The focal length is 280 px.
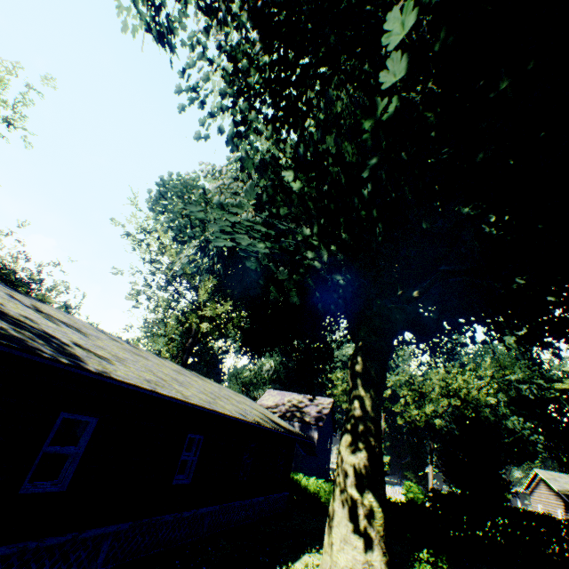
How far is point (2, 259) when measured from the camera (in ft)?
129

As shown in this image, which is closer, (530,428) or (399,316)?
(399,316)

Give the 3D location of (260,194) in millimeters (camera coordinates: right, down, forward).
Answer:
(-590, -2179, 6871)

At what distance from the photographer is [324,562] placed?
890 centimetres

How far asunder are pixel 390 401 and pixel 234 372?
146 ft

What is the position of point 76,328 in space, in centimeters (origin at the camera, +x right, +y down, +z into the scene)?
(-701, 149, 961)

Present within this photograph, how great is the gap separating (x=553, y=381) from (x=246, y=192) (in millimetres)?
83829

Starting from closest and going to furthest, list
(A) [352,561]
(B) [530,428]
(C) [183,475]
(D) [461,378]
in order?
(A) [352,561]
(C) [183,475]
(D) [461,378]
(B) [530,428]

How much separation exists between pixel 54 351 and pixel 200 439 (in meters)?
7.46

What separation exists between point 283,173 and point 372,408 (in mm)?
8942

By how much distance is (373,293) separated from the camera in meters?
6.27

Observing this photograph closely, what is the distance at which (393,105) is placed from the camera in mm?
4793

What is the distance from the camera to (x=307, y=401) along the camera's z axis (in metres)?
44.5

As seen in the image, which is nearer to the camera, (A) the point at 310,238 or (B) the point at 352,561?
(A) the point at 310,238

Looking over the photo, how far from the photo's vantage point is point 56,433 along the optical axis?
15492mm

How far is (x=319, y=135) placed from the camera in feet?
19.5

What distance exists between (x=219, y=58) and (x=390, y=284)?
8.59 metres

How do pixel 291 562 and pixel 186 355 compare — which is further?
pixel 186 355

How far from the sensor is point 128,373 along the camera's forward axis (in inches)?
301

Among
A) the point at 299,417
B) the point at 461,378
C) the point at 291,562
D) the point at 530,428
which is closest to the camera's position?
the point at 291,562

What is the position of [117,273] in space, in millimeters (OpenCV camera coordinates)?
(-16644, -1110, 28406)

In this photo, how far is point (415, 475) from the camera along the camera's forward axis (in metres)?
72.9

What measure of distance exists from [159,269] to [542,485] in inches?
1823
